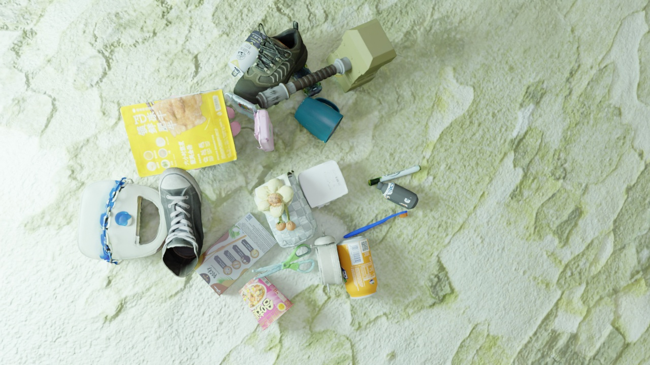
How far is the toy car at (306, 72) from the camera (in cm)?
119.8
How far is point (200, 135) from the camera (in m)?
1.072
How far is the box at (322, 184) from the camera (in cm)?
117.7
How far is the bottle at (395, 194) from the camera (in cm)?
119.9
